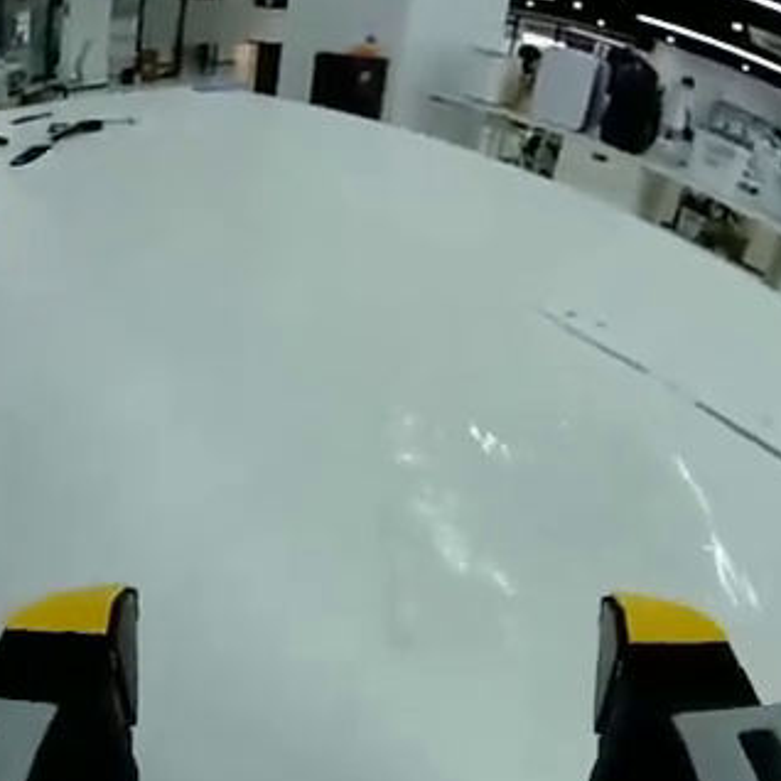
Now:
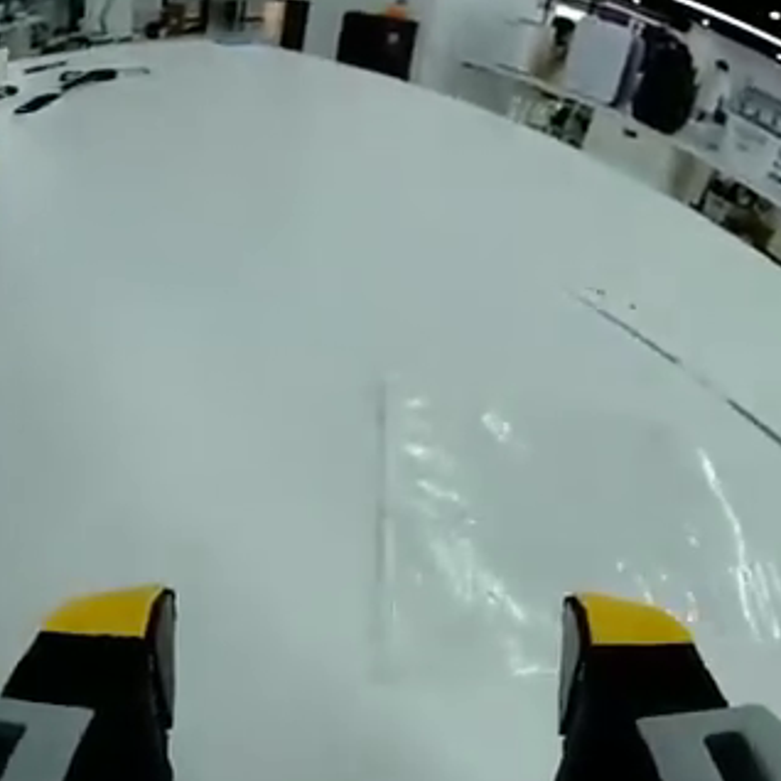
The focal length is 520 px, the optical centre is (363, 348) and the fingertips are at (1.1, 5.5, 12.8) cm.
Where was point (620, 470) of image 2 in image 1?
[598, 472]
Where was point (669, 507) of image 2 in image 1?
[652, 508]
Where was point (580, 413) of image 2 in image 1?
[558, 424]
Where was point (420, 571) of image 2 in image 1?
[423, 568]
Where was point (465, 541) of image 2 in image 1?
[463, 545]
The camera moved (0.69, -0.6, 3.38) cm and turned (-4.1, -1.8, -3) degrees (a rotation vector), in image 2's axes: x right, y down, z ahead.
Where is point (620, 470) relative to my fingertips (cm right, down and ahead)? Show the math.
Match in image 1: (598, 472)
Lens distortion: significant, but it mostly cancels in the depth
Without the rotation = (598, 472) rotated by (4.1, 1.8, 3) degrees = (608, 447)
Parallax in y = 447 - 470 = -23 px
Pixels from centre = 447 - 348 = 99 px
Depth = (focal length * move down - pixels from centre * move ahead) / parallax = (520 * (-0.6) - 99 * 3.38) / (-23) = (-312 - 334.62) / (-23) = -646.62 / (-23) = 28.1 cm
Right of the camera: about 15.5 cm
Down from the camera: about 7.4 cm
From the fingertips = (right, down, depth) - fingertips = (15.5, 7.4, 28.1) - (1.1, 5.5, 12.8) = (14.4, 1.9, 15.3) cm
If I closed now, would that point be between the fingertips? no
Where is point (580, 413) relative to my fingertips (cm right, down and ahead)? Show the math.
Match in image 1: (558, 424)
Lens distortion: small
Without the rotation = (558, 424) rotated by (4.1, 1.8, 3) degrees = (572, 398)
Parallax in y = 398 - 413 = -15 px
Pixels from centre = 398 - 348 = 50 px
Depth = (focal length * move down - pixels from centre * move ahead) / parallax = (520 * (-0.6) - 50 * 3.38) / (-15) = (-312 - 169) / (-15) = -481 / (-15) = 32.1 cm
Right of the camera: about 14.4 cm
Down from the camera: about 4.3 cm
From the fingertips = (right, down, depth) - fingertips = (14.4, 4.3, 32.1) - (1.1, 5.5, 12.8) = (13.3, -1.2, 19.3) cm
If I closed now, would that point be between the fingertips? no
